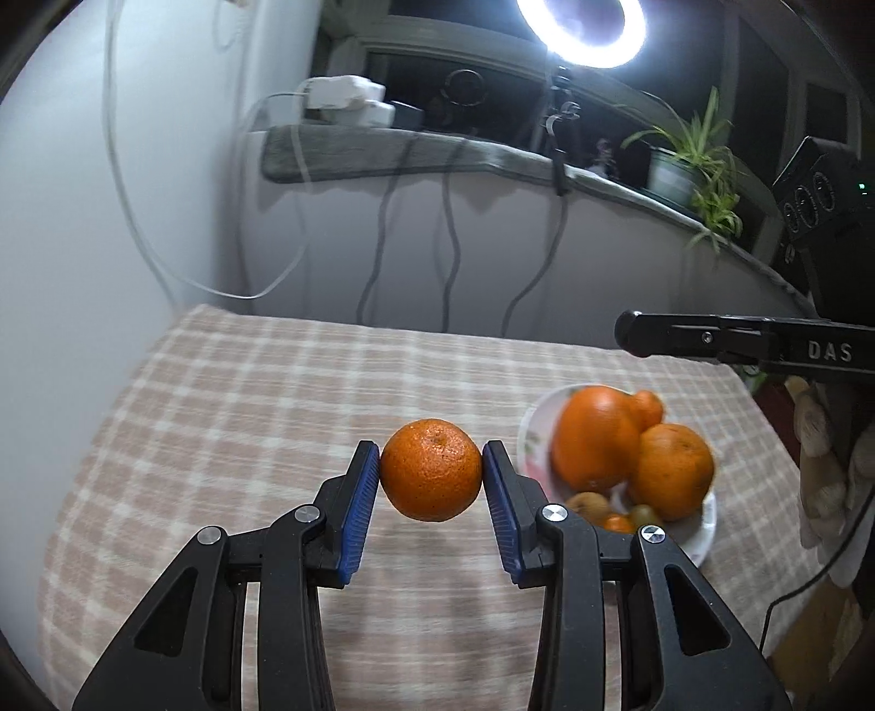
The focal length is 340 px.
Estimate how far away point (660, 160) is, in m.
0.449
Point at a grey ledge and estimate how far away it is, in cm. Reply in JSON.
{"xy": [414, 154], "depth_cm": 37.7}
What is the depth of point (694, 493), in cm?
16.2
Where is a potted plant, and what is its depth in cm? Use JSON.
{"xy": [689, 168], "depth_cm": 39.9}
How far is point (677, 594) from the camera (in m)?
0.046
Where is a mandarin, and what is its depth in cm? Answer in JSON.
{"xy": [431, 468], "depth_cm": 10.6}
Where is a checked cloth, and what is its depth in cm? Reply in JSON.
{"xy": [248, 414], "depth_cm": 22.7}
